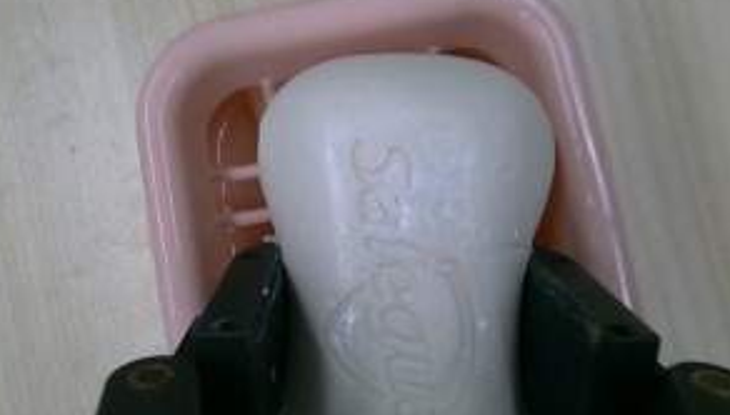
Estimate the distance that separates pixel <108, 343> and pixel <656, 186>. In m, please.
0.139 meters
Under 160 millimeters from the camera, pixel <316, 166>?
yes
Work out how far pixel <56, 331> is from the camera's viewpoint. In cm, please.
12.7 centimeters
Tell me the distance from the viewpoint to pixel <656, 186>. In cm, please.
13.6 centimeters
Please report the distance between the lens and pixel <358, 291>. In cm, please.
7.1 centimeters
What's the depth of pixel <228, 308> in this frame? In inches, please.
2.8 inches
